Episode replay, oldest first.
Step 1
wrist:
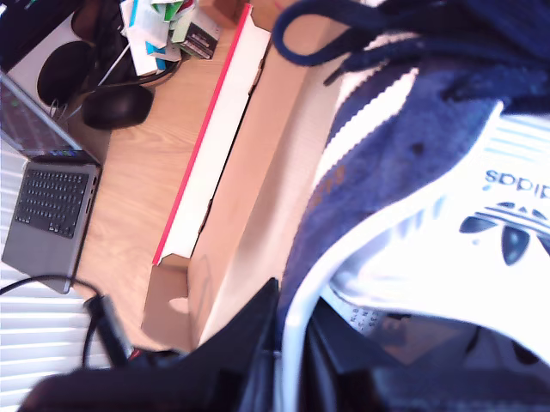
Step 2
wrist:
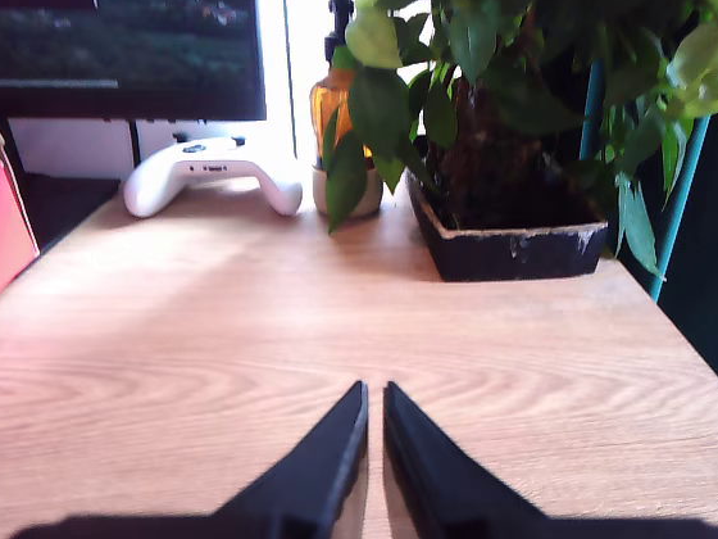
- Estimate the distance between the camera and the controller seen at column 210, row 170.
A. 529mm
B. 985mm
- A
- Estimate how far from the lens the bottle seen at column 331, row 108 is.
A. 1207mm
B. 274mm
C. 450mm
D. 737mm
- C
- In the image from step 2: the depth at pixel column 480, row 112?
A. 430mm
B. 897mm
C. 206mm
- A
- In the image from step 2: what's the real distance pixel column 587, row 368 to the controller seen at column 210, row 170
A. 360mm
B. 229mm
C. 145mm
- A
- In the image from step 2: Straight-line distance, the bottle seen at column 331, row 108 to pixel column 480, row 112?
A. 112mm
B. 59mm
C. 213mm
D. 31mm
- A
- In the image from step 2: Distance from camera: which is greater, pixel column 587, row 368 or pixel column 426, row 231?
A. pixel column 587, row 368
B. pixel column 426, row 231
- B
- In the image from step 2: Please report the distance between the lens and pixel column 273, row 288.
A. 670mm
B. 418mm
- B
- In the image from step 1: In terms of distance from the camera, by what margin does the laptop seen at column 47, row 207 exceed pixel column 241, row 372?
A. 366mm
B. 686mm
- B
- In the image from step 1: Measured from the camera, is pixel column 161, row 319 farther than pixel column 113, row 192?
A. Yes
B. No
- B
